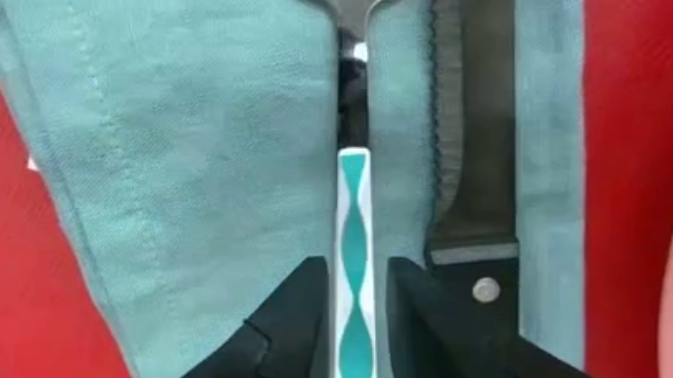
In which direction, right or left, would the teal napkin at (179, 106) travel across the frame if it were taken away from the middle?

Left

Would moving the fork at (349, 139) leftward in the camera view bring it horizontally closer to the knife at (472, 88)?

No

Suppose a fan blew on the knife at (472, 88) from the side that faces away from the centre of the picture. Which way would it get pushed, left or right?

Left

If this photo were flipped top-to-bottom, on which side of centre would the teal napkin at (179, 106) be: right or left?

Left

